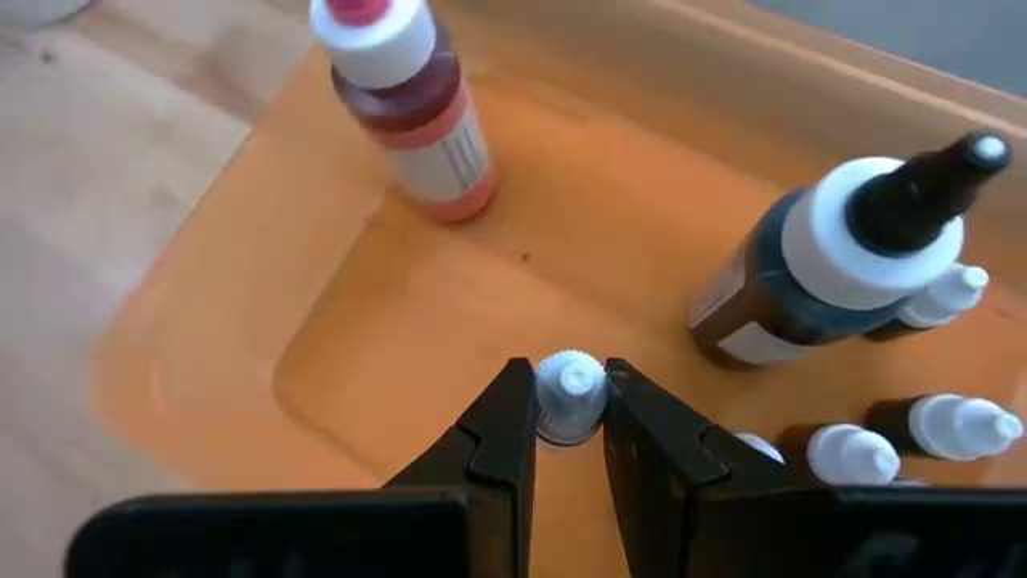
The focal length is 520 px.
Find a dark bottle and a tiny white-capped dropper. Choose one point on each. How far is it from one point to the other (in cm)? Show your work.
Dark bottle: pixel (835, 265), depth ≈ 9.4 cm
Tiny white-capped dropper: pixel (568, 390), depth ≈ 9.7 cm
Difference in the image plane ≈ 5.4 cm
Depth difference = 9.7 - 9.4 = 0.3 cm
Distance = √(difference in the image plane² + depth difference²) = √(5.4² + 0.3²) = 5.4 cm
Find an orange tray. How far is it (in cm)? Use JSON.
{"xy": [207, 337], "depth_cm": 20.5}
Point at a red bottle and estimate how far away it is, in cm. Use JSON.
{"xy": [406, 98], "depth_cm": 13.1}
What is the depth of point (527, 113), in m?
0.21
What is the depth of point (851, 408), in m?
0.17
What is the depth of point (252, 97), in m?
0.23
